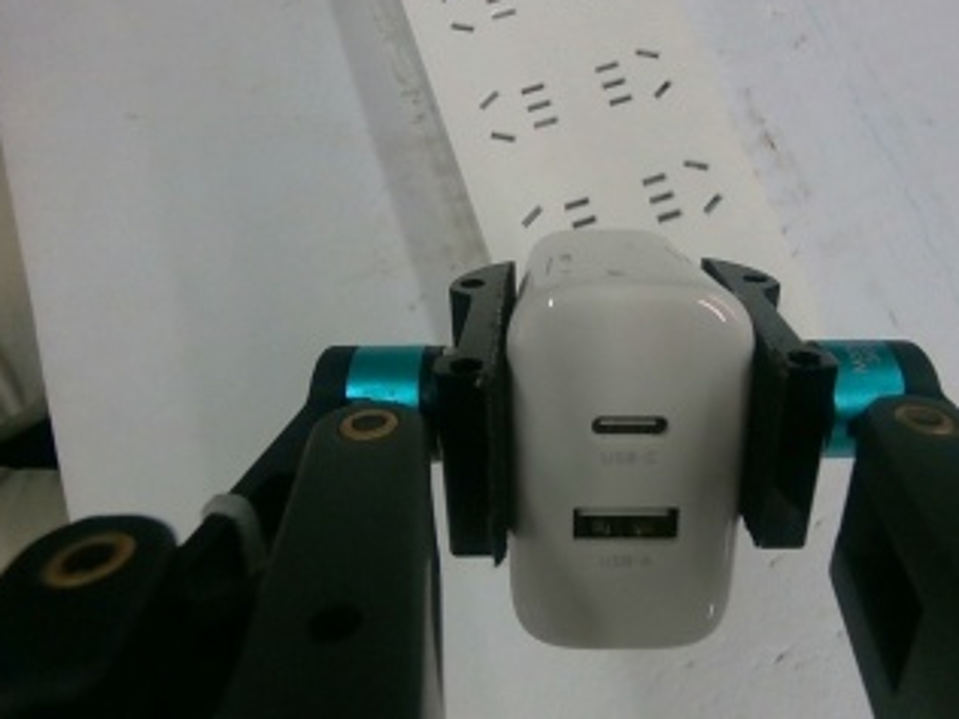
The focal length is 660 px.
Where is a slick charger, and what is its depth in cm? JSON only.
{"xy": [620, 447], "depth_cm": 9.3}
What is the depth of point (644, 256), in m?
0.099
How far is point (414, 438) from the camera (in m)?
0.075
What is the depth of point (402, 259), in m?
0.227
